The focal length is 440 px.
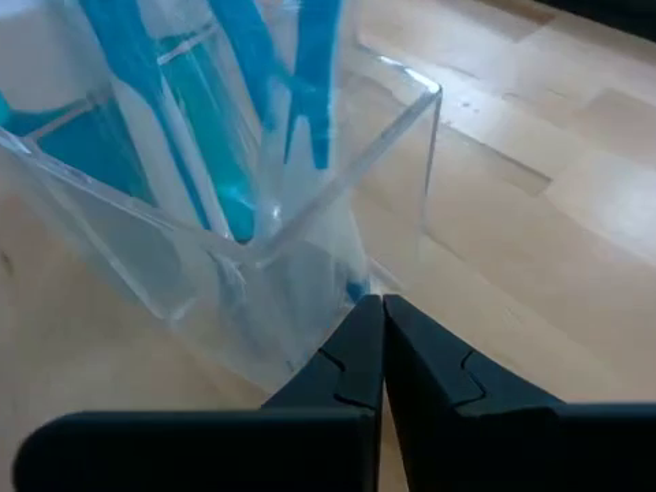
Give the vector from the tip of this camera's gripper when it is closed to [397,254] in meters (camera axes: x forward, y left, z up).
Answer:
(0.050, -0.010, 0.014)

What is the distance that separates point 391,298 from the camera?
10.3cm

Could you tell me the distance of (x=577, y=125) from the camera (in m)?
0.19

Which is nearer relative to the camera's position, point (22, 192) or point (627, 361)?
point (627, 361)

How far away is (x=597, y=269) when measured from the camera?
148mm

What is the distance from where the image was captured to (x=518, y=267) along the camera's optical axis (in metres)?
0.15

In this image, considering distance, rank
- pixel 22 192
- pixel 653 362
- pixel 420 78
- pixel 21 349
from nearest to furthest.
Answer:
pixel 653 362 → pixel 21 349 → pixel 22 192 → pixel 420 78

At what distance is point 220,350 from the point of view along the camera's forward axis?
0.14m

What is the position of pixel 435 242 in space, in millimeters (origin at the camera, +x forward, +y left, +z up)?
(161, -39, 1)

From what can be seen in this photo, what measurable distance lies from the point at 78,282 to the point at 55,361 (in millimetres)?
30

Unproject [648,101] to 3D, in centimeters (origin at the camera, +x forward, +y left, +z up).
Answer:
(19.9, -14.9, 6.7)

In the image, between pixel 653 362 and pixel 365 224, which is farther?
pixel 365 224

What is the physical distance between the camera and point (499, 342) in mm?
136

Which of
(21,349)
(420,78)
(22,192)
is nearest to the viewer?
(21,349)

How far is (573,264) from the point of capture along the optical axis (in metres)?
0.15

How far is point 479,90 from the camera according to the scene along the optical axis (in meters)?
0.21

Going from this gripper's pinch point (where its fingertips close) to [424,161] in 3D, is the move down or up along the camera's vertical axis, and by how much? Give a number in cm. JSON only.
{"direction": "up", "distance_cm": 5.3}

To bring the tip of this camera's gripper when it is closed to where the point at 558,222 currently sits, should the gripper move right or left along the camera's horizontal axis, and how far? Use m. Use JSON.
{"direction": "right", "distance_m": 0.071}

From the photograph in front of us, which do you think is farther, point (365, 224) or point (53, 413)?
point (365, 224)

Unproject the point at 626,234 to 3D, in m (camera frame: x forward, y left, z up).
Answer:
(0.156, -0.108, 0.004)

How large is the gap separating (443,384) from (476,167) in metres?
0.14

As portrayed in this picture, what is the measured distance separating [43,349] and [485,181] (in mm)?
170

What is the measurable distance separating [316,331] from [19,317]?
104 mm

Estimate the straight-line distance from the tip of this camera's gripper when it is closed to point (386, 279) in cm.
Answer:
4.4

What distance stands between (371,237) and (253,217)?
43 millimetres

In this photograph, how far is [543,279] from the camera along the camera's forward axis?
14.8 cm
